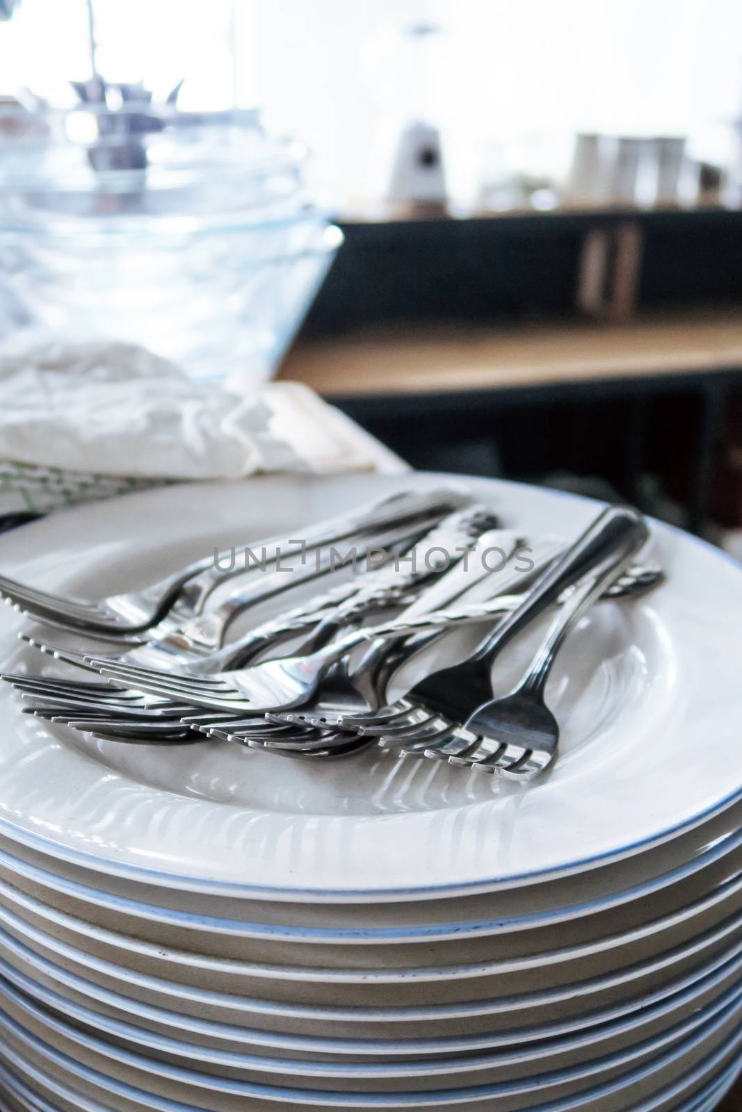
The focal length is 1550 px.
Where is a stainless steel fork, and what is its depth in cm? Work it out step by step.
Position in the image: (280, 673)
Opposite edges: (100, 673), (497, 613)
Apparent size = √((497 − 100)² + (673 − 613)²) = 402 px
True size ≈ 13.9 cm
Distance from the camera = focal length × true size / apparent size = 1550 × 13.9 / 402 = 53.6 cm
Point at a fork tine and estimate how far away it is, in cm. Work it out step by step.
Position in the image: (149, 672)
Opposite edges: (85, 659), (222, 685)
Apparent size = √((222 − 85)² + (685 − 659)²) = 139 px
True size ≈ 4.7 cm
Distance from the camera = focal length × true size / apparent size = 1550 × 4.7 / 139 = 52.4 cm
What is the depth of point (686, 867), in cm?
45.4
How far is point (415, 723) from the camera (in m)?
0.518
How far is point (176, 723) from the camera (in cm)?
51.9
